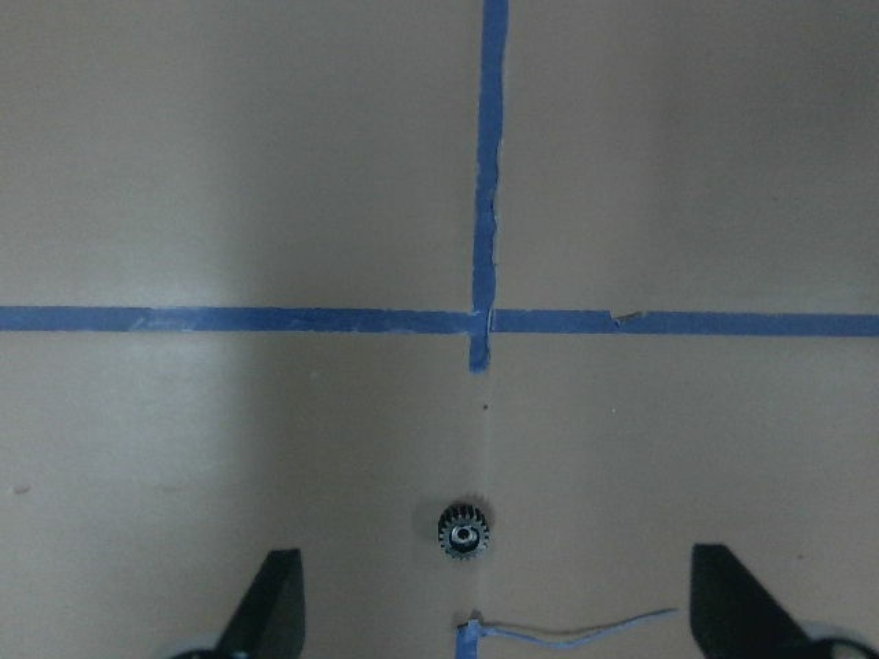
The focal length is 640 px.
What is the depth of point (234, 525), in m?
0.276
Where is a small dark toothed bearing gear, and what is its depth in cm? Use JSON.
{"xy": [462, 521], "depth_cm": 27.3}
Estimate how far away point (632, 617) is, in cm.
29.6
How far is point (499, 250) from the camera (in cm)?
26.5
